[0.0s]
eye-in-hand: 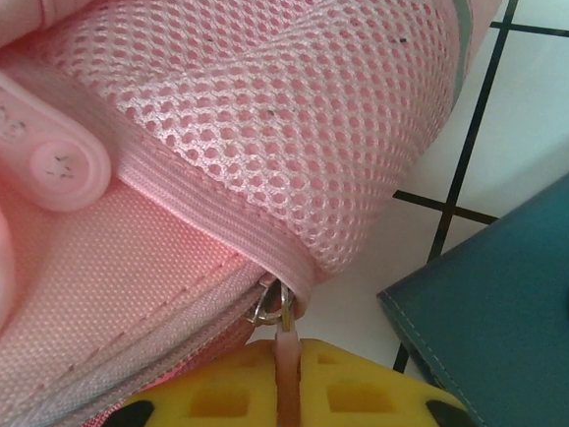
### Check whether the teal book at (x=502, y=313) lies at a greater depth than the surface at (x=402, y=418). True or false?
True

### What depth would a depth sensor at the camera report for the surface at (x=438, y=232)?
About 0.154 m

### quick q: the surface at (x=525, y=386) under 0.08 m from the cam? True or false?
False

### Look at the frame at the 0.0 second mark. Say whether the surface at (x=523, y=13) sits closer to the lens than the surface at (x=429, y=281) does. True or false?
False

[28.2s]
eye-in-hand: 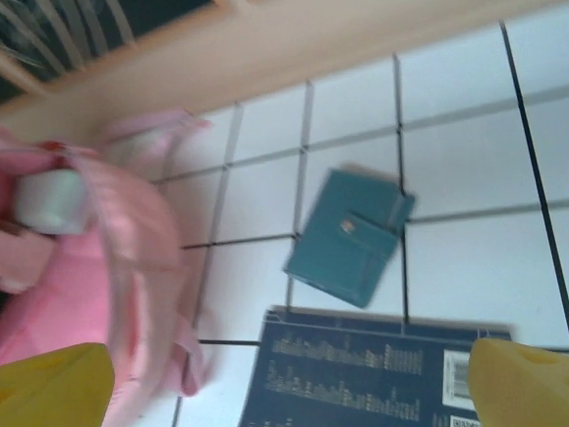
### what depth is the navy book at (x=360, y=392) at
About 0.271 m

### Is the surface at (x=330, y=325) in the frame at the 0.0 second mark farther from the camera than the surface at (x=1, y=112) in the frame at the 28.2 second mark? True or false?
False

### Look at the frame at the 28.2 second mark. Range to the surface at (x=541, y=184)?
About 0.286 m

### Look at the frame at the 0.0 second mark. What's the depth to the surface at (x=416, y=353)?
About 0.136 m

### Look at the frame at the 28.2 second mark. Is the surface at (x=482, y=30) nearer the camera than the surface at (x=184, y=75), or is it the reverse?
The surface at (x=482, y=30)

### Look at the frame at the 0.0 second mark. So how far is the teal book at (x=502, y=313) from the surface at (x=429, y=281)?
About 0.025 m

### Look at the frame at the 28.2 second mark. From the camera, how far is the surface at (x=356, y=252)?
About 0.317 m

